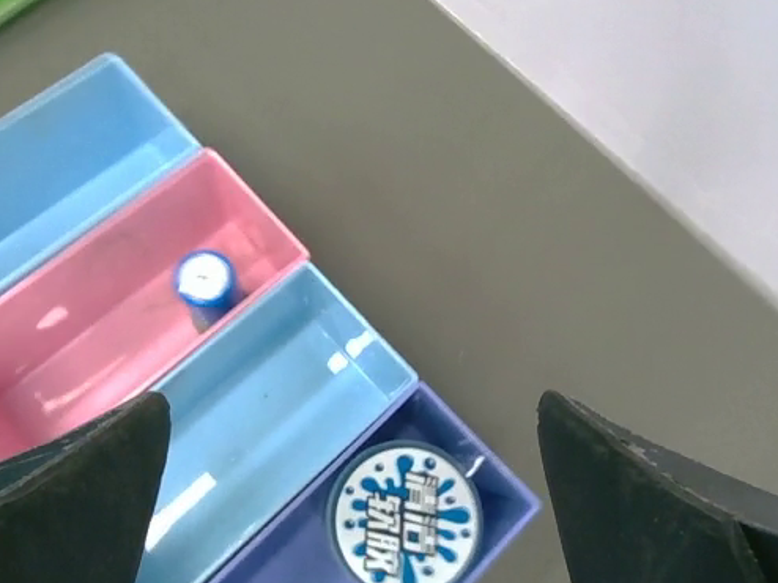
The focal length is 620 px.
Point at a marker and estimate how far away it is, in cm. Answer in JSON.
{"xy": [205, 276], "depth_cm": 28.2}
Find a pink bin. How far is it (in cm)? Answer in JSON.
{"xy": [82, 334], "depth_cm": 33.2}
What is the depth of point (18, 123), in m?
0.298
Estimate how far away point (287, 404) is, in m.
0.333
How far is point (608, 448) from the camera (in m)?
0.109
